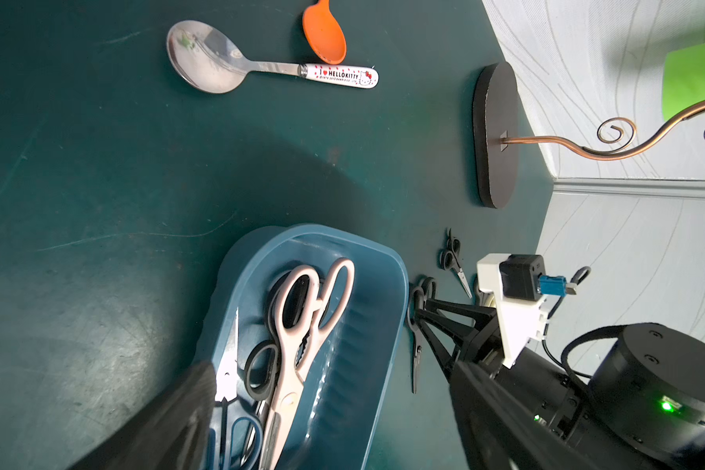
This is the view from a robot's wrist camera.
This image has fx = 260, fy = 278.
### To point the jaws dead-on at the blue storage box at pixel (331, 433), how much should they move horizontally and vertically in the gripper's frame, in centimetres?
It's 0.3 cm left and 19.6 cm down in the gripper's frame.

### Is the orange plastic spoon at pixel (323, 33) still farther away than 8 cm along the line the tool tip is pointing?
Yes

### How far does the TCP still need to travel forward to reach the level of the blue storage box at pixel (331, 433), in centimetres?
8.4 cm from the fingertips.

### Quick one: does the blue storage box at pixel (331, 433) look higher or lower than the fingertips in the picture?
In the picture, the blue storage box at pixel (331, 433) appears lower than the fingertips.

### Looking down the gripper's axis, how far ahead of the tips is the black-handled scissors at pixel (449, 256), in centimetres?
27.9 cm in the pointing direction.

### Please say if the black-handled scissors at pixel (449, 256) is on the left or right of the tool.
right

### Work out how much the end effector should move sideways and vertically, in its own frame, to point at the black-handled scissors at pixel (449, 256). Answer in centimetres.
It's 17.5 cm right and 12.8 cm down.

